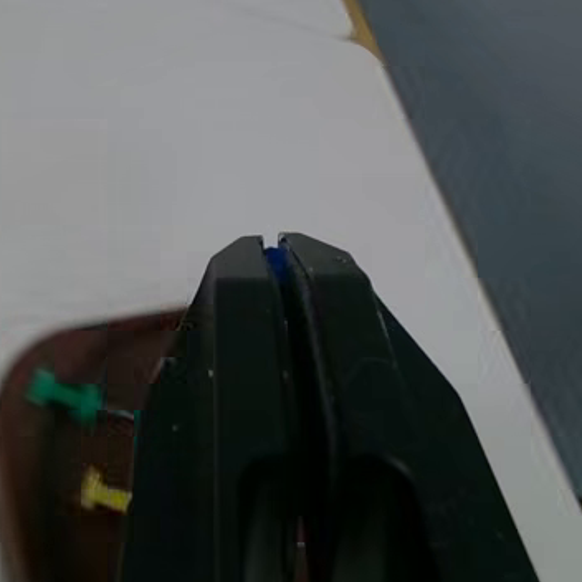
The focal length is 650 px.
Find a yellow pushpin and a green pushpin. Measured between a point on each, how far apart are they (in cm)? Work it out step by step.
Yellow pushpin: pixel (101, 491), depth ≈ 13.7 cm
Green pushpin: pixel (63, 394), depth ≈ 14.2 cm
Difference across the image ≈ 2.1 cm
Depth difference = 14.2 - 13.7 = 0.5 cm
Total distance = √(difference across the image² + depth difference²) = √(2.1² + 0.5²) = 2.2 cm
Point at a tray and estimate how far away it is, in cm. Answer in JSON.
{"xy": [42, 463], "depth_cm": 13.4}
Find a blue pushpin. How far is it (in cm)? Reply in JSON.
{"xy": [271, 253], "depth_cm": 8.7}
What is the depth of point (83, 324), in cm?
16.1
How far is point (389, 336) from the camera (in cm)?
7.0
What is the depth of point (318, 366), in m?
0.065
